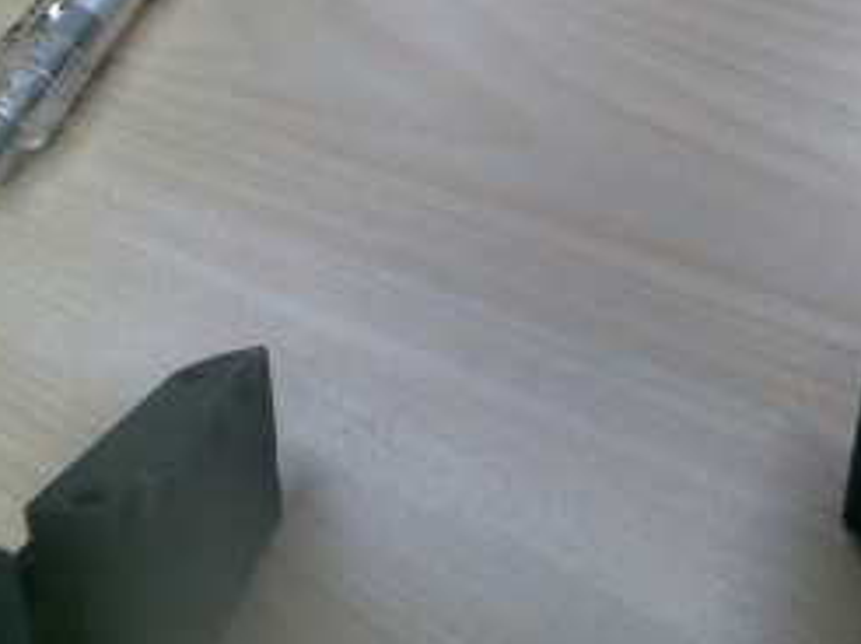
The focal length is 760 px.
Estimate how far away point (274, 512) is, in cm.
10.1
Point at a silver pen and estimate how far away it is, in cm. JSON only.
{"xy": [29, 71], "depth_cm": 13.0}
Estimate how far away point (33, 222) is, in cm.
12.7
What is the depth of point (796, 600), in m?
0.10
